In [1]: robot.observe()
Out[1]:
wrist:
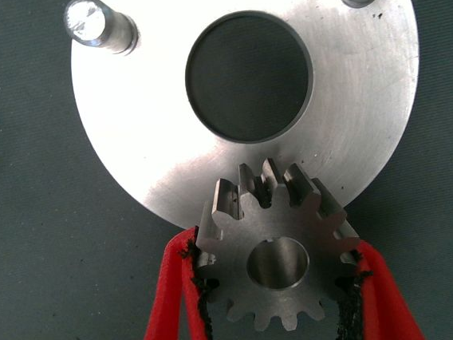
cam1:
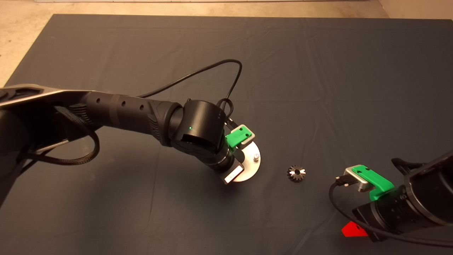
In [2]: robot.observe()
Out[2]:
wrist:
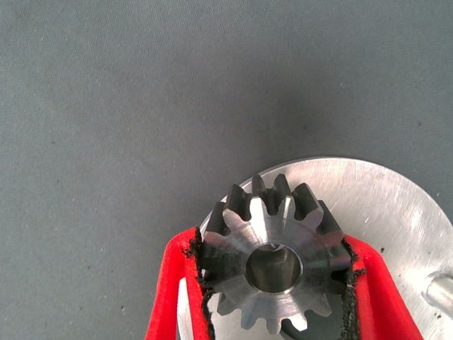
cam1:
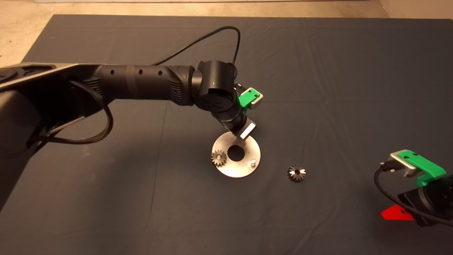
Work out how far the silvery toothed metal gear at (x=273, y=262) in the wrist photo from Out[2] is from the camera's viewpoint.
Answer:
Somewhere near 3.5 inches.
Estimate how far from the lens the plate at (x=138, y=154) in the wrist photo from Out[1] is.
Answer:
Roughly 5.0 inches from the viewpoint.
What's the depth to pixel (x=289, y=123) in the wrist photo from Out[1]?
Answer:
5.1 inches or so.
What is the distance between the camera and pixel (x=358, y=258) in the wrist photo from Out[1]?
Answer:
The depth is 3.1 inches.
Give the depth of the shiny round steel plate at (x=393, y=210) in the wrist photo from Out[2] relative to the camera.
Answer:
Its depth is about 5.3 inches.
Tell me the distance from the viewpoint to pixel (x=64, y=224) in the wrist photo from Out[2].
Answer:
Around 5.4 inches.
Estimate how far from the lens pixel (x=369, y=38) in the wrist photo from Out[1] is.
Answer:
4.6 inches or so.
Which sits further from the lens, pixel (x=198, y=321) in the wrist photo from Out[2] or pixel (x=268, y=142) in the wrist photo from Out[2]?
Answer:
The more distant is pixel (x=268, y=142) in the wrist photo from Out[2].
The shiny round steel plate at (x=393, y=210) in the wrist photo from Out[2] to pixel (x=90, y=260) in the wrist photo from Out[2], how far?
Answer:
I get 5.4 inches.
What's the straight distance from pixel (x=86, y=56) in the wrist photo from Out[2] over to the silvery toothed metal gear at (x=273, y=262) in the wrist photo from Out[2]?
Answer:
That's roughly 4.3 inches.
